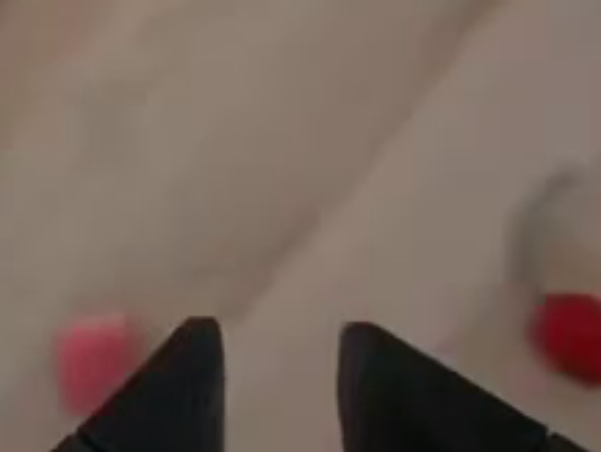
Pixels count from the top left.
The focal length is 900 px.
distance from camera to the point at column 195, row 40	27.4 centimeters
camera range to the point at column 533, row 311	24.9 centimeters
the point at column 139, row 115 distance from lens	27.3 centimeters
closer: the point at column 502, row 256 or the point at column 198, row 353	The point at column 198, row 353
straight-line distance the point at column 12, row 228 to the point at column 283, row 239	8.6 centimeters
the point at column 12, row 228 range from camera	27.3 centimeters
